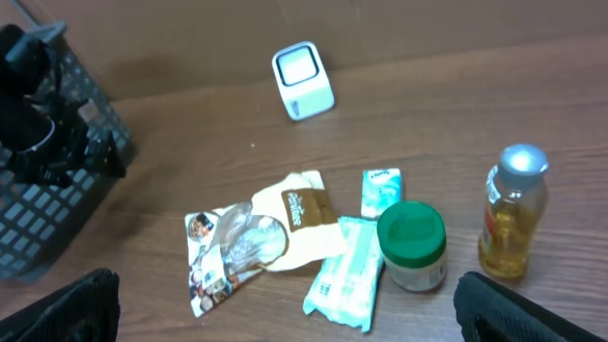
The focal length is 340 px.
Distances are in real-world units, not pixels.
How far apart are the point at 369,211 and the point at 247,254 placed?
0.555ft

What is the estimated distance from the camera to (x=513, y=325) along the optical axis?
0.075 metres

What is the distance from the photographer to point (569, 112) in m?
0.460

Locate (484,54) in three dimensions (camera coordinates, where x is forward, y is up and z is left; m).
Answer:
(0.593, 0.205, -0.317)

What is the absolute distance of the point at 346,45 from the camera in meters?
0.671

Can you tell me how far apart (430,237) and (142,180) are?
57.4 cm

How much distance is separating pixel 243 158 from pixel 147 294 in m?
0.269

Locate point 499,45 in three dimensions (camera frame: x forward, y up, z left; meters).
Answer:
(0.592, 0.221, -0.345)

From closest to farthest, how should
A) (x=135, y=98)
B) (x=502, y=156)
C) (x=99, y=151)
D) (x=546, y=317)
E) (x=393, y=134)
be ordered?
(x=546, y=317) → (x=502, y=156) → (x=99, y=151) → (x=393, y=134) → (x=135, y=98)

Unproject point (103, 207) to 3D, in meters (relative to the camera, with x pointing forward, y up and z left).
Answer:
(0.660, -0.073, 0.401)

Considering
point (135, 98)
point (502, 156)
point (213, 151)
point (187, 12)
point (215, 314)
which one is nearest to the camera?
point (502, 156)

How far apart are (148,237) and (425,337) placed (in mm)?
448

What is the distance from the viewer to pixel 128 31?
0.797m

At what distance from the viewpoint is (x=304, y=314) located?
0.397 m

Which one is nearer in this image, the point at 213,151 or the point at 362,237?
the point at 362,237

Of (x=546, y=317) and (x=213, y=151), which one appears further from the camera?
(x=213, y=151)

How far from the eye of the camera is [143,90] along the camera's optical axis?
953 millimetres

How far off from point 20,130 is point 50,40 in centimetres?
22.2

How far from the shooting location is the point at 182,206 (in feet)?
1.928

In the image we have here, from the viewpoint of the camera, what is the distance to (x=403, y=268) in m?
0.336

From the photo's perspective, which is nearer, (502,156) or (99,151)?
(502,156)

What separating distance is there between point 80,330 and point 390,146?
0.491 metres

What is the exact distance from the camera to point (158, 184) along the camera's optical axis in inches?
25.61
